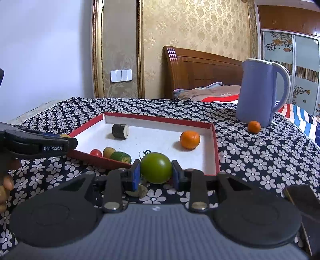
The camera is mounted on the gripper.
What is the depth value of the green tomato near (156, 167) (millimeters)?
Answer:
126 mm
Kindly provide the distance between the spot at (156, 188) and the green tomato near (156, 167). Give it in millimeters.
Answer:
117 mm
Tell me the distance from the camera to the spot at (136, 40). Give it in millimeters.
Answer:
1060 mm
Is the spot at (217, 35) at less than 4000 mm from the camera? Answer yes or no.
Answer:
yes
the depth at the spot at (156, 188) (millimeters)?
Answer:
225 mm
